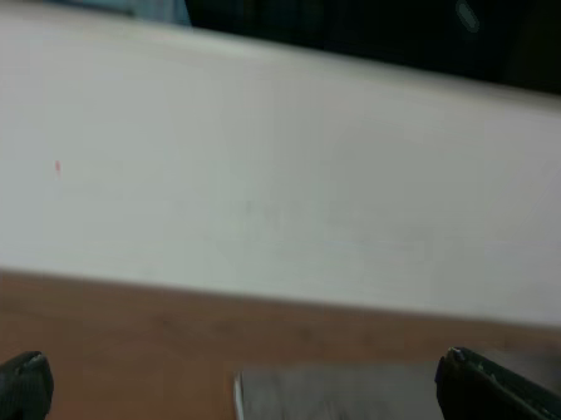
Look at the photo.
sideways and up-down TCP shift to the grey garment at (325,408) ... right by 8.4 centimetres, then down by 29.0 centimetres
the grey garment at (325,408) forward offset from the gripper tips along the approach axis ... 23.2 centimetres
